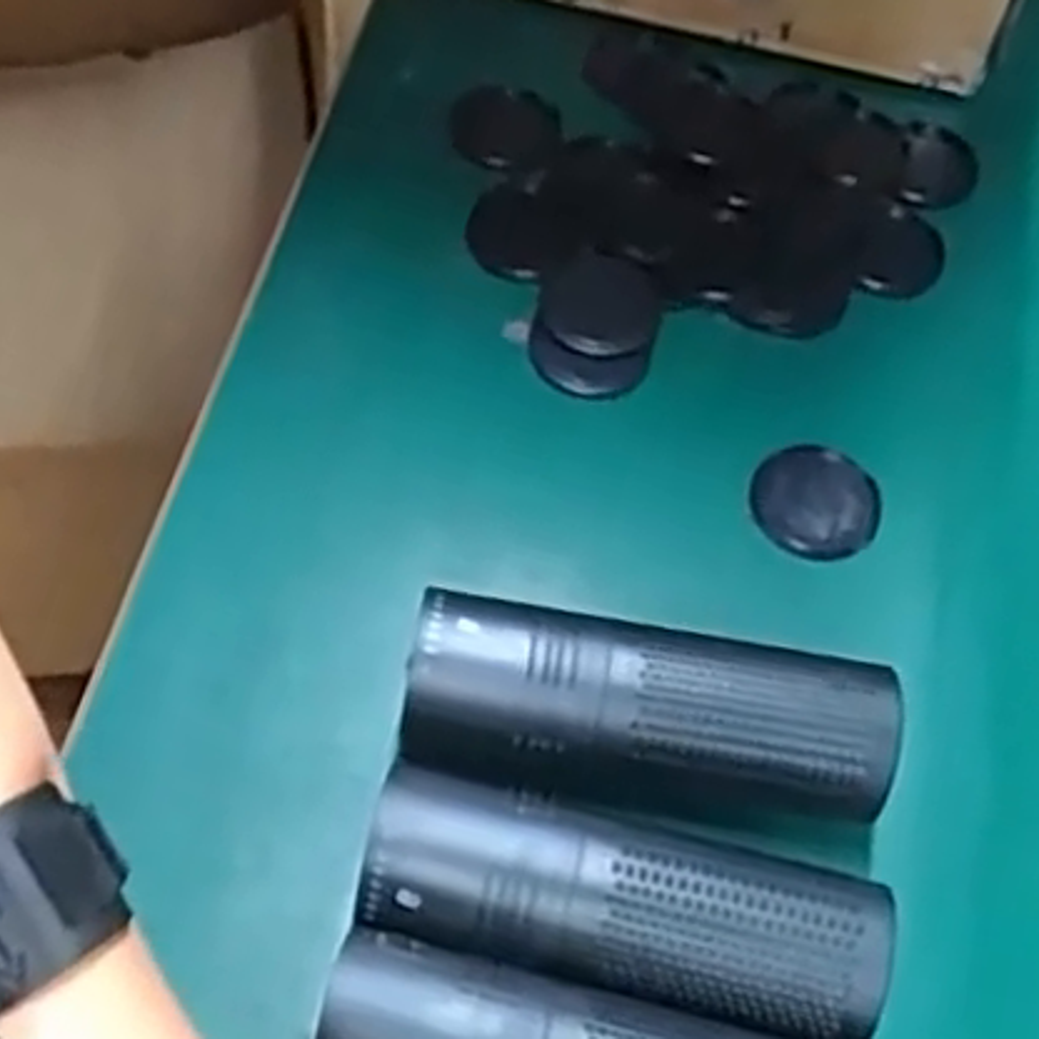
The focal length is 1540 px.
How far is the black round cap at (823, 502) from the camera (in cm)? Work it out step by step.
Edge pixels: (748, 501), (881, 501)
Physical size ≈ 5.3 cm
Size in pixels = 881 − 748 = 133 px
Distance = focal length × physical size ÷ size in pixels = 1540 × 5.3 ÷ 133 = 61.4 cm
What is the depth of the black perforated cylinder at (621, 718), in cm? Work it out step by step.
Edge pixels: (407, 674), (897, 761)
Physical size ≈ 17.1 cm
Size in pixels = √((897 − 407)² + (761 − 674)²) = 498 px
Distance = focal length × physical size ÷ size in pixels = 1540 × 17.1 ÷ 498 = 52.9 cm
